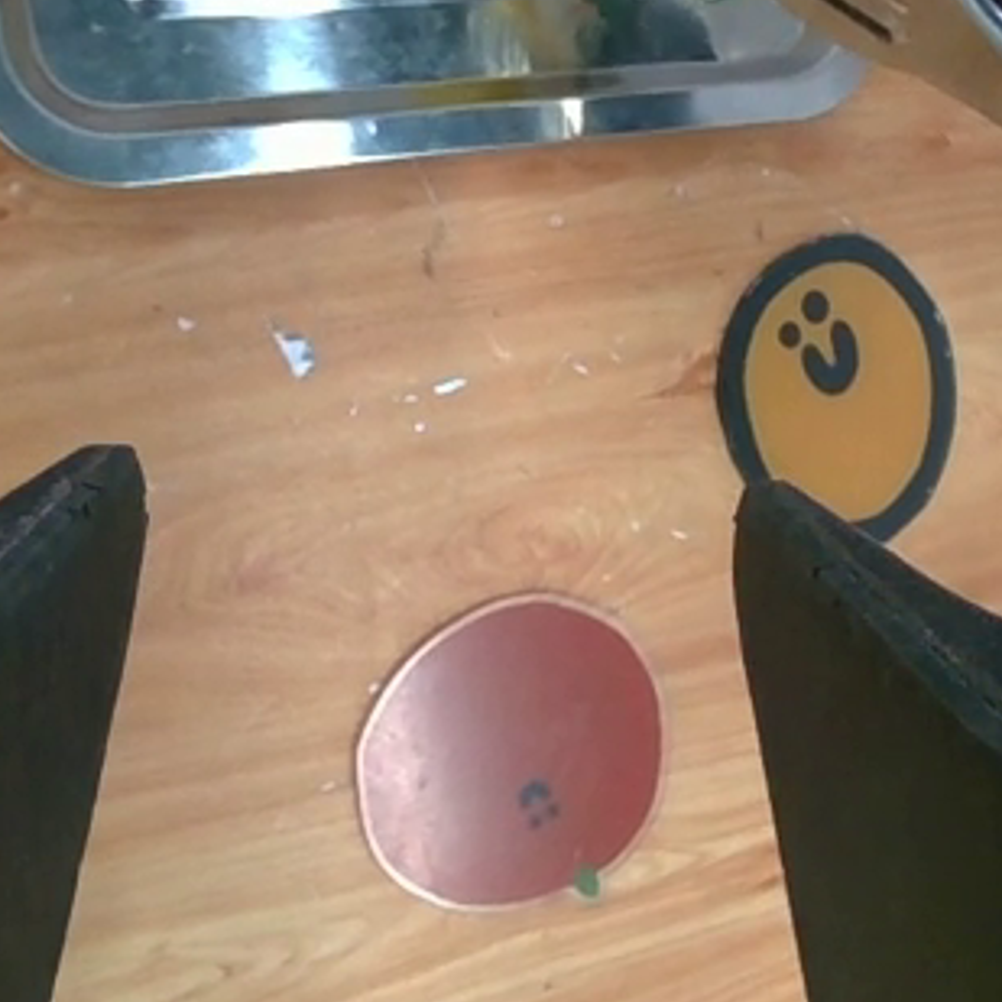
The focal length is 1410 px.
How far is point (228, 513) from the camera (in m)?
0.342
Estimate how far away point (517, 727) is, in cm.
36.6
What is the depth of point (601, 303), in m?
0.383
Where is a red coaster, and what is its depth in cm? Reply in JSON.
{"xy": [517, 715], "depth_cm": 36.6}
